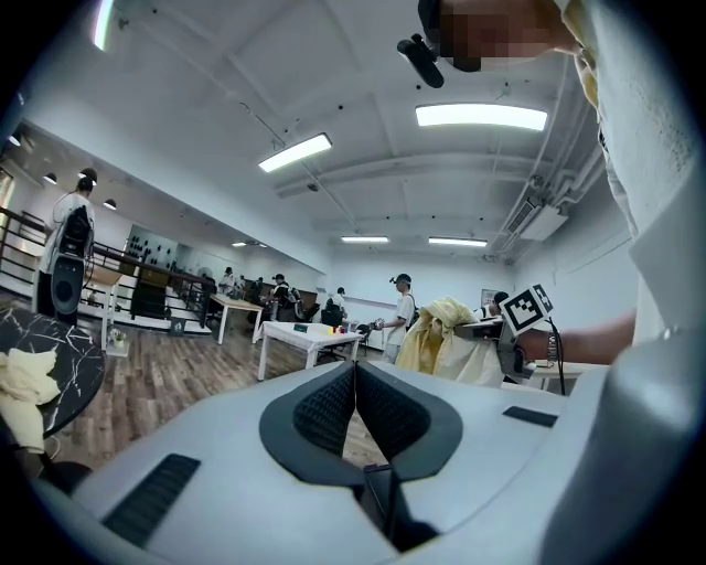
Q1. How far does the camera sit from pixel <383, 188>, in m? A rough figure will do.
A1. about 3.37 metres

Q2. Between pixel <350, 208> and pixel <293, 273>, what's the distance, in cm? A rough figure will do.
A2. about 359 centimetres

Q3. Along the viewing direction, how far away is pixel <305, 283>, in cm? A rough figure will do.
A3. about 652 centimetres

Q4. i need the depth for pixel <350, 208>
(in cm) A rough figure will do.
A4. about 437 centimetres

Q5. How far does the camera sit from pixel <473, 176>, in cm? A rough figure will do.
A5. about 217 centimetres

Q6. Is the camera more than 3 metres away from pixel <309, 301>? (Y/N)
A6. Y

